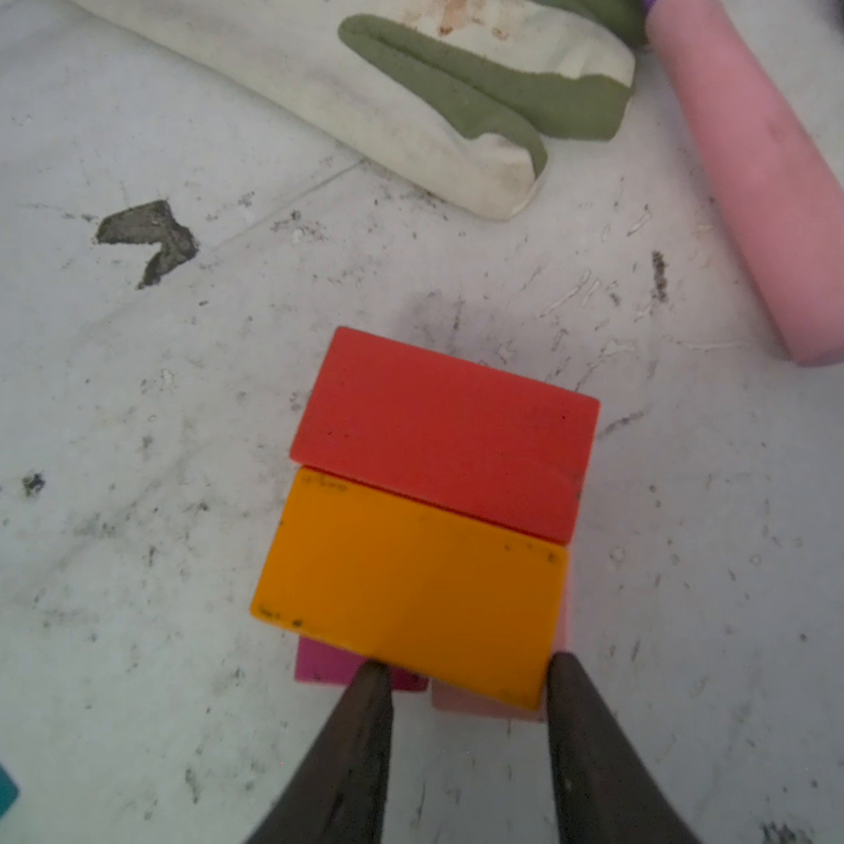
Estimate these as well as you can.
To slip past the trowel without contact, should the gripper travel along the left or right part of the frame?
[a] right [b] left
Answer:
[b]
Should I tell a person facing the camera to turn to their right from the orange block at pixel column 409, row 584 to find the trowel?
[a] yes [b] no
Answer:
[b]
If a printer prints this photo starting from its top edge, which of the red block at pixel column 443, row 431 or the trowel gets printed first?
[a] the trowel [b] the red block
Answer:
[a]
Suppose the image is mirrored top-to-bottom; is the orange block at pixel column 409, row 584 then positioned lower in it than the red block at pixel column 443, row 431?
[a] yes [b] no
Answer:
[b]
